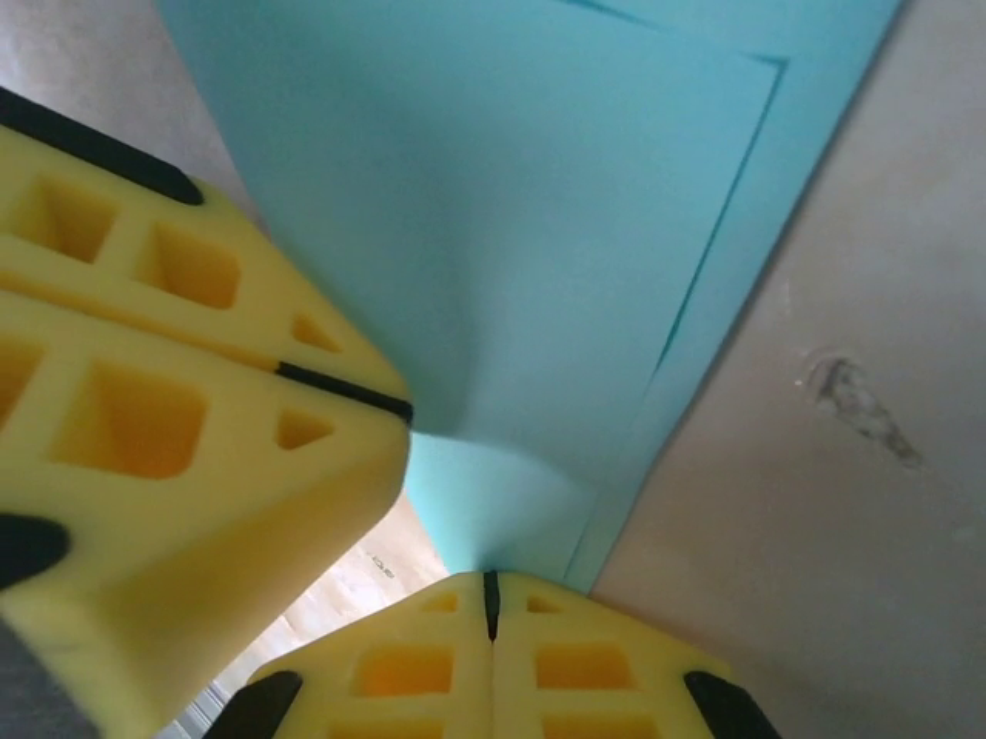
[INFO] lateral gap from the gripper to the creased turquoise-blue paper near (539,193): 0.4 centimetres right
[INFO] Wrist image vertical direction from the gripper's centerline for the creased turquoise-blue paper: up
